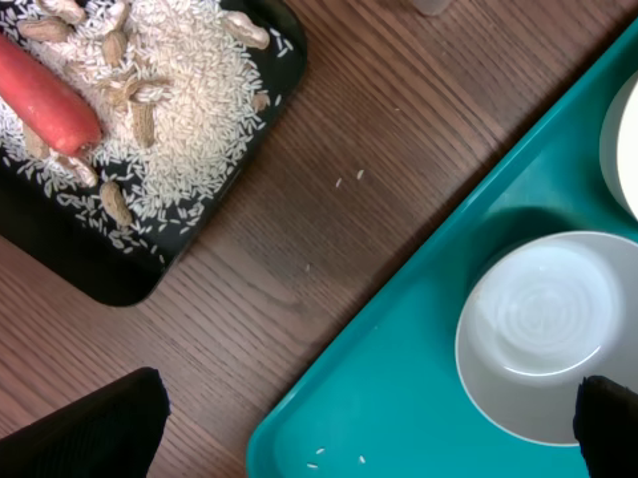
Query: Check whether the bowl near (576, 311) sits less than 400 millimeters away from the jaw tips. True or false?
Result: true
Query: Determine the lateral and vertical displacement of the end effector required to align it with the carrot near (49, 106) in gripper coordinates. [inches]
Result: 6.7 inches left, then 1.4 inches up
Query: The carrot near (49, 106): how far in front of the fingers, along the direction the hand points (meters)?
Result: 0.162 meters
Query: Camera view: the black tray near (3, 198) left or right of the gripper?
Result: left
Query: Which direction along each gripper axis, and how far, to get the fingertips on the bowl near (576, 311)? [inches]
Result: 4.9 inches right, then 3.2 inches down, then 5.7 inches forward
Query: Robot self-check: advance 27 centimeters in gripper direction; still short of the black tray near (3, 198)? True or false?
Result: false
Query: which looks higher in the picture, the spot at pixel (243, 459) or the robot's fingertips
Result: the robot's fingertips
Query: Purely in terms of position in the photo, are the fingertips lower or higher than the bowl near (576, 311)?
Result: lower
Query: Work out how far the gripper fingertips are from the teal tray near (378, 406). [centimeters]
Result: 20.7 centimeters
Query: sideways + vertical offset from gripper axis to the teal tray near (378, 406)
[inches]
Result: 0.2 inches right, then 6.1 inches down
